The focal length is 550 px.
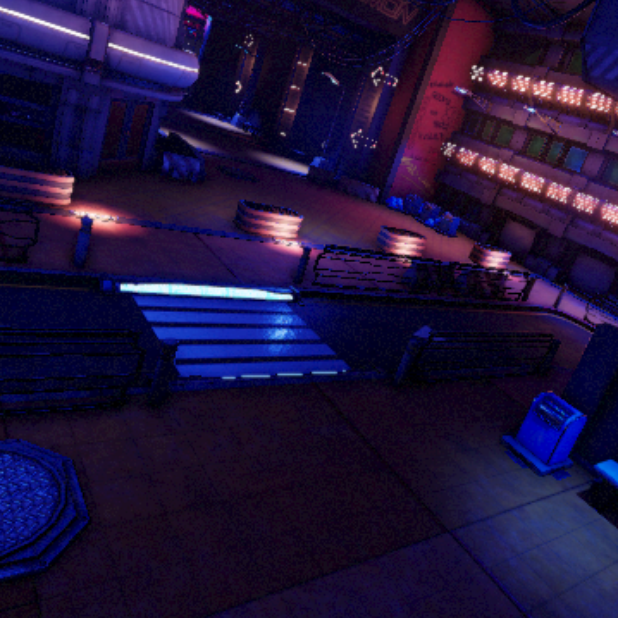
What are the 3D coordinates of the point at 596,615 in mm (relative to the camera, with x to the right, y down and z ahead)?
(3828, 4054, 7083)

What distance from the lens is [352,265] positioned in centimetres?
1874

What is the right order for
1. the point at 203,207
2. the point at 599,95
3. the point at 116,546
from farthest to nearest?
the point at 599,95 → the point at 203,207 → the point at 116,546

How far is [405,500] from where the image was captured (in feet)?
26.9

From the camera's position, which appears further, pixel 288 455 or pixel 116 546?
pixel 288 455

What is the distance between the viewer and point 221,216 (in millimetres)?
19420

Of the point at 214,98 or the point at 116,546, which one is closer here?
the point at 116,546

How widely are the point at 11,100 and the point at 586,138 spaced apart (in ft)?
80.5

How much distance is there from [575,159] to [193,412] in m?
26.1

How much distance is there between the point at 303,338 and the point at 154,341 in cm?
345

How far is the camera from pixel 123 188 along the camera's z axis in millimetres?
18806

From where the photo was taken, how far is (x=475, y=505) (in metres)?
8.53

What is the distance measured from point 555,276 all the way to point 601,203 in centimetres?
438

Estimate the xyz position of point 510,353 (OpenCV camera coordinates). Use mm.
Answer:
(6093, 1331, 16030)

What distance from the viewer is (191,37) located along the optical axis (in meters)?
60.2

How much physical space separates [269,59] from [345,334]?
37.6 meters

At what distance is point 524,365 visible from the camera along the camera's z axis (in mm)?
14872

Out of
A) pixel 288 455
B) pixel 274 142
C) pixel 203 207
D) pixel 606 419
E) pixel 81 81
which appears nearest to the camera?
pixel 288 455

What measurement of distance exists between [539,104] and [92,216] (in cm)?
2428

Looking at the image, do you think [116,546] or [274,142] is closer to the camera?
[116,546]

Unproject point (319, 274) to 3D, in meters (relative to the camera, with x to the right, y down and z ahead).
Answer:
(0.36, -1.00, 15.59)

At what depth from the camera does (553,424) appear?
9.88 metres

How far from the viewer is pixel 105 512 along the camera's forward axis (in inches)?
260
